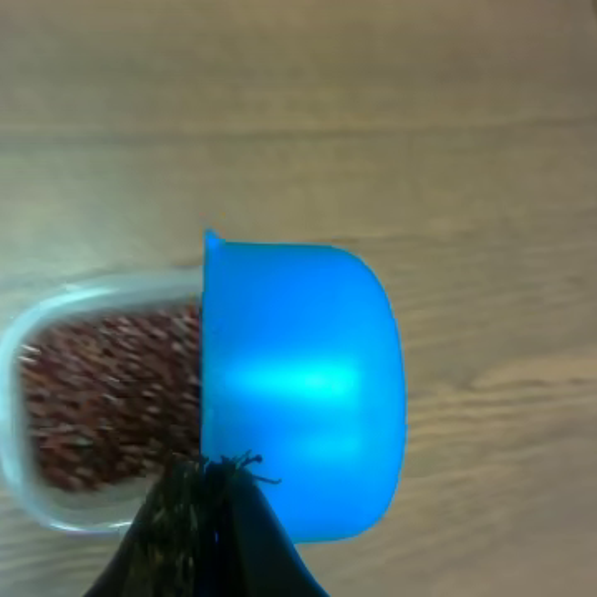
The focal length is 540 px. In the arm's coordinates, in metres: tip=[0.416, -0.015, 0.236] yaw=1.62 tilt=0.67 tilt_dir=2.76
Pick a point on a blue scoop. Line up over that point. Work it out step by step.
Blue scoop: at (304, 380)
Where the gripper would land: (102, 423)
Gap right in the picture ≈ 0.019 m
Gap up in the picture ≈ 0.020 m
Picture right, in the arm's axes = (cos(yaw), sin(yaw)) = (cos(1.62), sin(1.62)) = (-0.049, 0.999)
Picture up, in the arm's axes = (-sin(yaw), cos(yaw)) = (-0.999, -0.049)
Move = gap right × picture right + gap up × picture up = 0.019 × (-0.049, 0.999) + 0.020 × (-0.999, -0.049) = (-0.021, 0.018) m
Goal = tip + move = (0.416, -0.015) + (-0.021, 0.018) = (0.395, 0.003) m
Distance to move = √((-0.021)² + 0.018²) = 0.028 m
Lined up before the move (within 0.02 m)? 0.028 ≥ 0.02, so no
